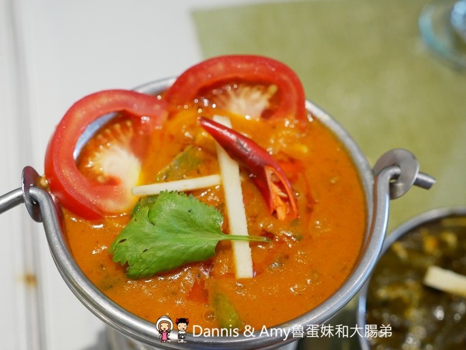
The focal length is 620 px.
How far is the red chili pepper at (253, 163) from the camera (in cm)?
25.6
